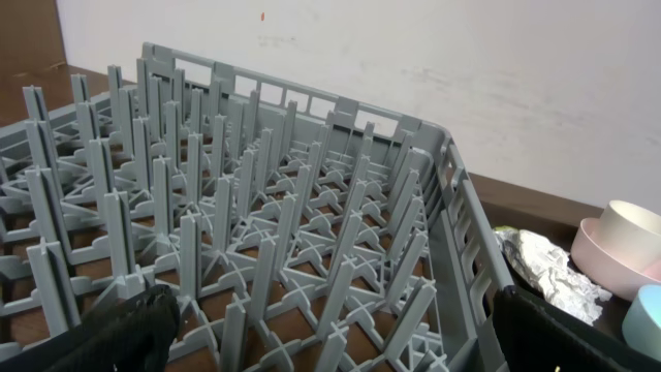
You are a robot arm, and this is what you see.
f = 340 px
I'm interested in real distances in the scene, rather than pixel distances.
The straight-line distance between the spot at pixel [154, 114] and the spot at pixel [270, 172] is 183 millimetres.
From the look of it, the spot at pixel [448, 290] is 294 millimetres from the camera.
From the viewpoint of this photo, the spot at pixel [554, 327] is 70 millimetres away.
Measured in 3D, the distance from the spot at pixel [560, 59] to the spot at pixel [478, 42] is 130 millimetres.
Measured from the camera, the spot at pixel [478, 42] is 525 millimetres away.
